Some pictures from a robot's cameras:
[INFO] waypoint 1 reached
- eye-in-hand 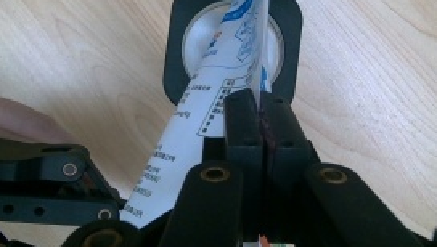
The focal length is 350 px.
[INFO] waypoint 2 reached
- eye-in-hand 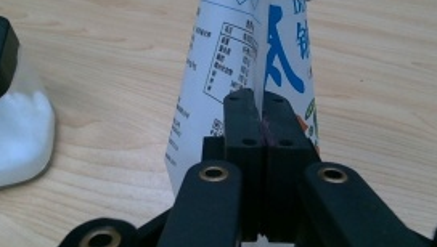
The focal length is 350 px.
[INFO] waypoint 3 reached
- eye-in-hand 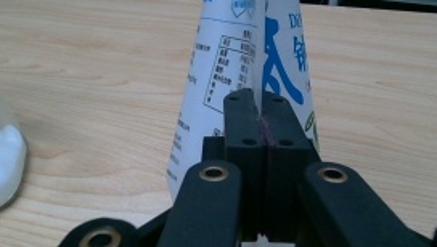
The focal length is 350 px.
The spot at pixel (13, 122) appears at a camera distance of 262 mm.
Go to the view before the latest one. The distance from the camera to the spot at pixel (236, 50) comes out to 121 mm.
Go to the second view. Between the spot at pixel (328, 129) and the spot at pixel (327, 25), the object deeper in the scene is the spot at pixel (327, 25).
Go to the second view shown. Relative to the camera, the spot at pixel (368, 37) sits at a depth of 314 mm.
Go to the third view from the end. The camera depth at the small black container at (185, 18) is 190 mm.
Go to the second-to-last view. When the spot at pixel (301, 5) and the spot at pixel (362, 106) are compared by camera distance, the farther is the spot at pixel (362, 106).
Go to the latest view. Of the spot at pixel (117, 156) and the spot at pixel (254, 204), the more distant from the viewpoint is the spot at pixel (117, 156).
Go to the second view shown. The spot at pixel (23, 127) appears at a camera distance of 224 mm.
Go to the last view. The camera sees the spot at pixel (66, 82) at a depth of 347 mm.
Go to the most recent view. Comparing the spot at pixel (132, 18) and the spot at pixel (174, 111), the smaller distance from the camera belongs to the spot at pixel (174, 111).
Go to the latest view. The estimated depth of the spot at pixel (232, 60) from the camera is 121 mm.
